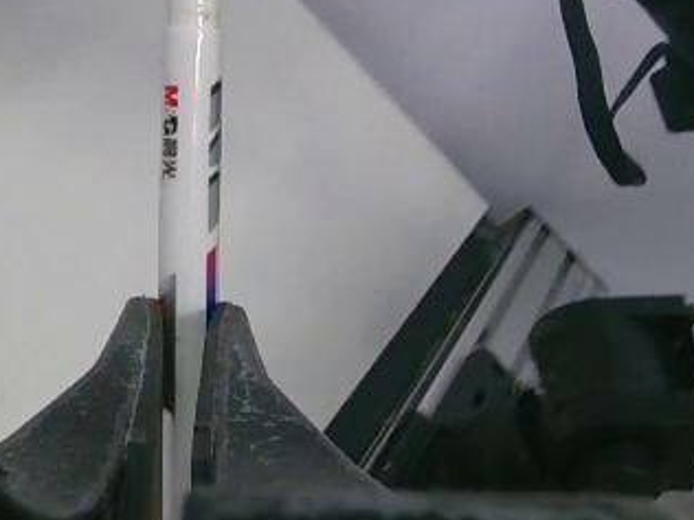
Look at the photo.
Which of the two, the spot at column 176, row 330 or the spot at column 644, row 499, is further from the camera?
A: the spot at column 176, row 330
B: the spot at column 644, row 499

B

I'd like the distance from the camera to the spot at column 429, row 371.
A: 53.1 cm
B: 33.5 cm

A

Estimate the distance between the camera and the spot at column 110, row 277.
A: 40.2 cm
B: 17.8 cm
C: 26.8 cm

A

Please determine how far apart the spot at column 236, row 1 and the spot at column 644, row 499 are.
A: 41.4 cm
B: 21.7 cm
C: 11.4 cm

A

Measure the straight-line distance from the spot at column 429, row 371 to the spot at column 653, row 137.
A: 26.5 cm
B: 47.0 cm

A

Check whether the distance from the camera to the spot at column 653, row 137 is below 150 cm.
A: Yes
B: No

A

